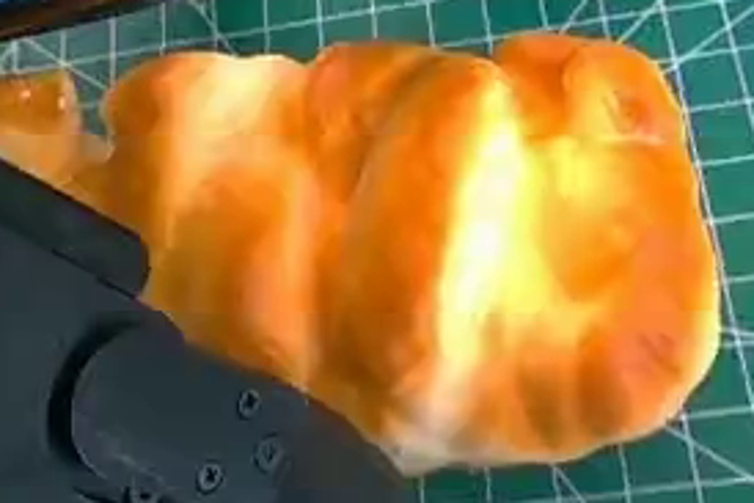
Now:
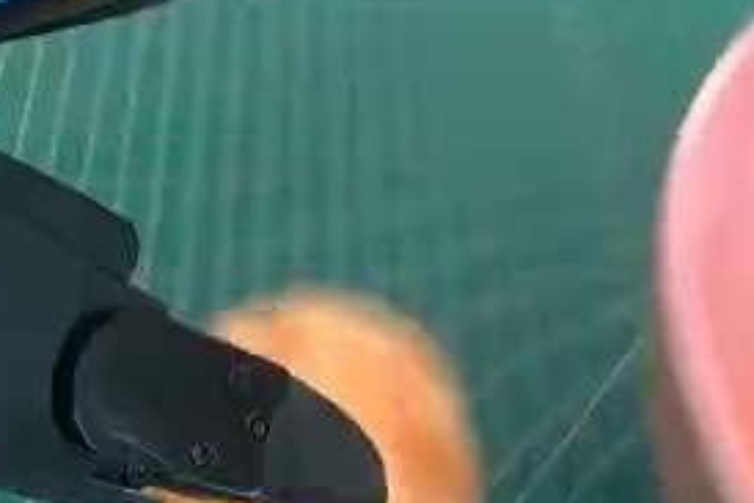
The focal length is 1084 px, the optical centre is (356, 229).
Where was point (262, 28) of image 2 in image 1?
out of view
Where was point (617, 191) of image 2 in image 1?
out of view
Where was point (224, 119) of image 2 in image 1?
out of view
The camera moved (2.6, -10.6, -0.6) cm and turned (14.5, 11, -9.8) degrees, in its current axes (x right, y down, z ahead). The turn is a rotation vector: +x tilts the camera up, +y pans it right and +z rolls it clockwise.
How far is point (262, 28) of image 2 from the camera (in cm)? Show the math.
Match in image 1: out of view, so can't triangulate
Depth ≈ 34.3 cm
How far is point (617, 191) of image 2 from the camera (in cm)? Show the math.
Match in image 1: out of view, so can't triangulate
Depth ≈ 31.1 cm
